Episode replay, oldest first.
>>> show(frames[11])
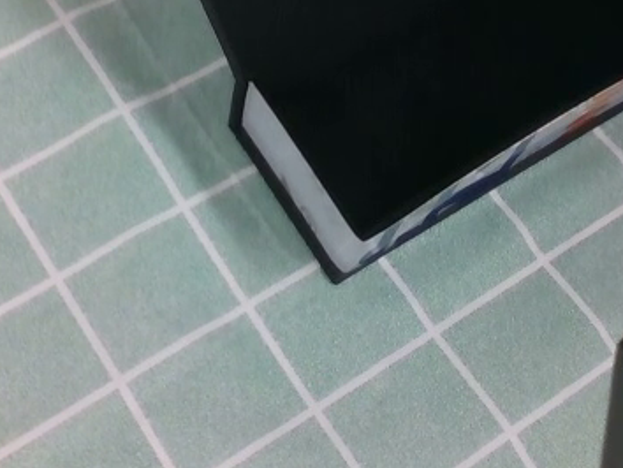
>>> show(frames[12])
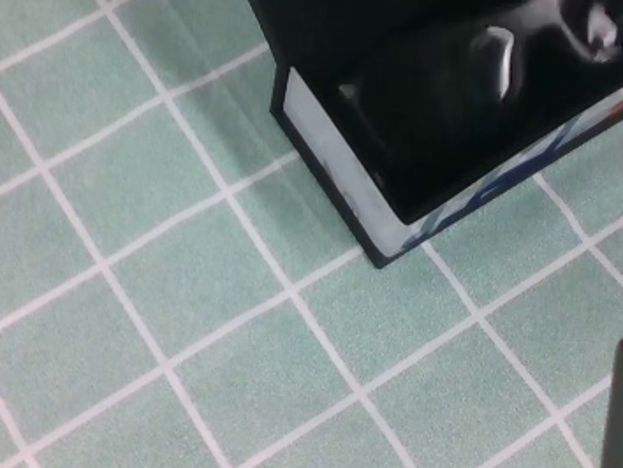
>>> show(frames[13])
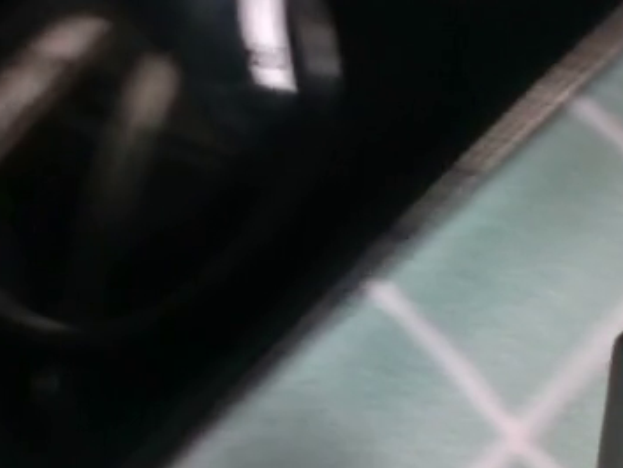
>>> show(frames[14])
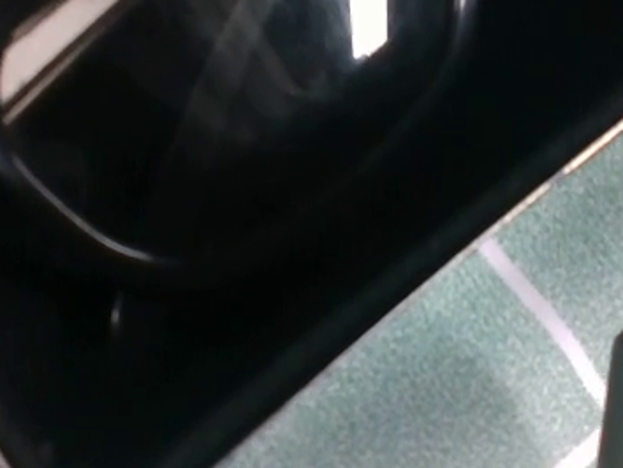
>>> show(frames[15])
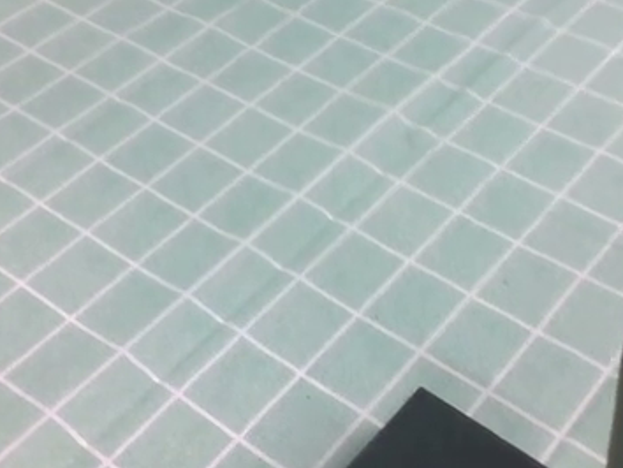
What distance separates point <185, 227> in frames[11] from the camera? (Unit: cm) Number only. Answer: 34.4
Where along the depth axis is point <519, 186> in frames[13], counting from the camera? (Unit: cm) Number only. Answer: 16.6
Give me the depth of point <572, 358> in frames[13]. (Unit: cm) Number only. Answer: 16.0
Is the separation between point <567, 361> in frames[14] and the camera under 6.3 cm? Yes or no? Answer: no
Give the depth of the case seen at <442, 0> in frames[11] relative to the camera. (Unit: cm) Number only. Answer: 33.4
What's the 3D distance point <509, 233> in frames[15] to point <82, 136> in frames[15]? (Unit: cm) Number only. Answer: 26.6
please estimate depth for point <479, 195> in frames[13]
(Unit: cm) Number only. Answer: 16.4
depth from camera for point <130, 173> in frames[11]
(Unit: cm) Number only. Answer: 34.8
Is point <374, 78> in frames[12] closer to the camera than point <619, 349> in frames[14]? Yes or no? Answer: no
